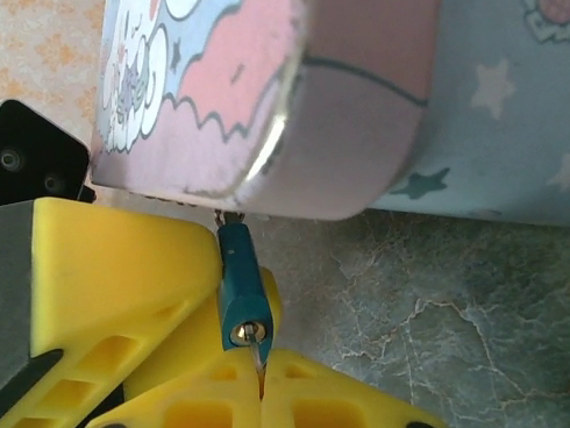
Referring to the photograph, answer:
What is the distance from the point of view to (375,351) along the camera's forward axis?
0.14m

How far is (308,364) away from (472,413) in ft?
0.15

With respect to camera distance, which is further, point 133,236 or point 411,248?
point 411,248

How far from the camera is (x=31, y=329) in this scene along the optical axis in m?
0.08

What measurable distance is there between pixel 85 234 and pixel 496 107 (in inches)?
3.05

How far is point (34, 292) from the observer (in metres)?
0.08

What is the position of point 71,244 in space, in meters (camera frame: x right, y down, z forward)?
(-0.043, 0.006, 0.089)

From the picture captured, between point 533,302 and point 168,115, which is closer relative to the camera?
point 168,115

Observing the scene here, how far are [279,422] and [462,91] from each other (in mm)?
50

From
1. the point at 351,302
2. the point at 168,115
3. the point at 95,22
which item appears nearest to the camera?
the point at 168,115

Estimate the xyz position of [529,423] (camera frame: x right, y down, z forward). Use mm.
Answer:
(49, 42, 94)

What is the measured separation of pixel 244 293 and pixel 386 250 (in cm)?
5.7

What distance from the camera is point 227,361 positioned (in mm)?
84

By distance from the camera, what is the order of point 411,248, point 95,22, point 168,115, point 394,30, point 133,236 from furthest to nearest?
point 95,22 > point 411,248 > point 133,236 > point 168,115 > point 394,30

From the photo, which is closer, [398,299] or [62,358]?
[62,358]

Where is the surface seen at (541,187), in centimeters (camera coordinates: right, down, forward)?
(3.5, -0.4, 6.3)

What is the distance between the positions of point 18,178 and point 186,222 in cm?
9.3

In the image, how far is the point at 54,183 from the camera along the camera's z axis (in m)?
0.17

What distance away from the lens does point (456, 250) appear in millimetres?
112

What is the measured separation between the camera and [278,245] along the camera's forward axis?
191mm

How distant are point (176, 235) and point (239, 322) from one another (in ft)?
0.08

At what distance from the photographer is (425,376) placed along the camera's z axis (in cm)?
11.8

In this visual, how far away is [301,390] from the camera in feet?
0.24
